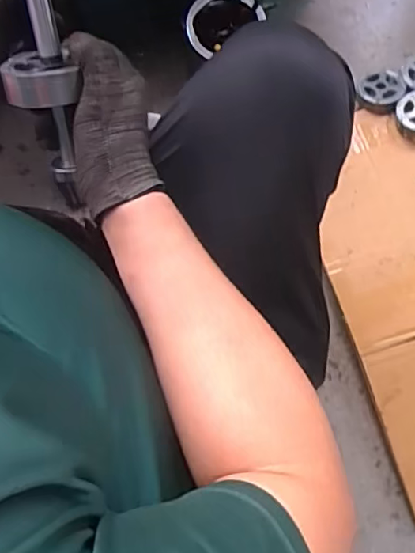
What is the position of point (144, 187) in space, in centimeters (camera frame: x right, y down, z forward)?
(-4.7, -6.6, 39.4)

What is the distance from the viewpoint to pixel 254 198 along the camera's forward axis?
21.95 inches

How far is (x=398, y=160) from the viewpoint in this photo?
2.852ft

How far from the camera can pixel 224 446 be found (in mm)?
355

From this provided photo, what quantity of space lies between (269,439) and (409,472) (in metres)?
0.607

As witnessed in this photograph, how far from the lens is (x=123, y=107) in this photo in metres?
0.379

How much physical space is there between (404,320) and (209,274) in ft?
1.747

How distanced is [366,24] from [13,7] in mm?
728

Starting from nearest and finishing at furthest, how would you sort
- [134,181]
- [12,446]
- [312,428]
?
[12,446] → [312,428] → [134,181]

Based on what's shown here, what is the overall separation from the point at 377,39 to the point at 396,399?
61.6cm

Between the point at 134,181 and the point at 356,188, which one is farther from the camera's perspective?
the point at 356,188

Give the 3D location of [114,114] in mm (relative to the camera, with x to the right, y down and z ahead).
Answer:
(-67, -116, 376)

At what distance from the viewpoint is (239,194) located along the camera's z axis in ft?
1.818

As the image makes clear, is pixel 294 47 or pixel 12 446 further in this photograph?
pixel 294 47

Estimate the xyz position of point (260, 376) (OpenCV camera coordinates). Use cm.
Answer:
(3.4, 6.3, 36.7)

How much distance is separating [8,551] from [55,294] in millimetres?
186

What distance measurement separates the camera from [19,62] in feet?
1.322

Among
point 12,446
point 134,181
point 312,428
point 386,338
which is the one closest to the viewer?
point 12,446

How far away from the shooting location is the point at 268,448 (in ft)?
1.140

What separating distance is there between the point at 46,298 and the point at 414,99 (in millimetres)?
744

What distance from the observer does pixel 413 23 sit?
37.41 inches

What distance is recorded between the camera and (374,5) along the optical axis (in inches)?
37.58
